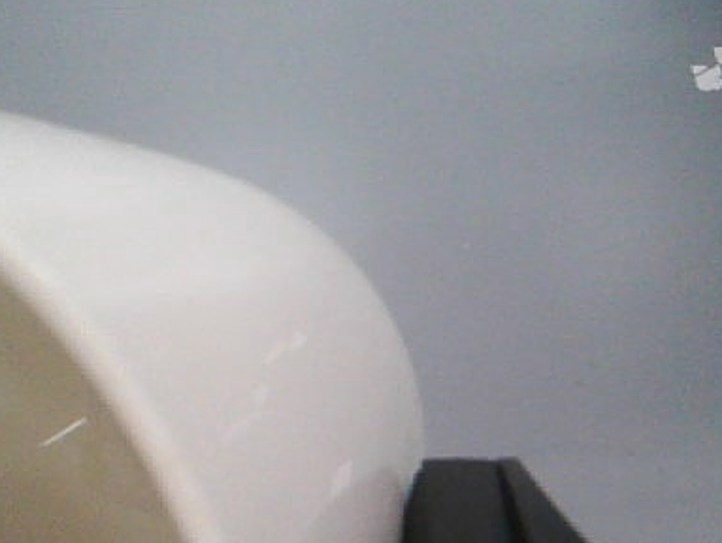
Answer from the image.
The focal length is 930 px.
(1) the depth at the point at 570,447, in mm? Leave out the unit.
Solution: 1174
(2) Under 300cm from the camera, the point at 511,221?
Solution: Yes
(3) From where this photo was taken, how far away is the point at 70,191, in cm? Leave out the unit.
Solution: 9.0
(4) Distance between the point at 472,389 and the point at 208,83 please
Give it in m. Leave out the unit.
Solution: 0.829
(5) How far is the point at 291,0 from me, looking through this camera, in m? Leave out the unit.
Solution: 1.877
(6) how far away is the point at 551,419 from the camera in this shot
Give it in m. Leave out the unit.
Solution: 1.203
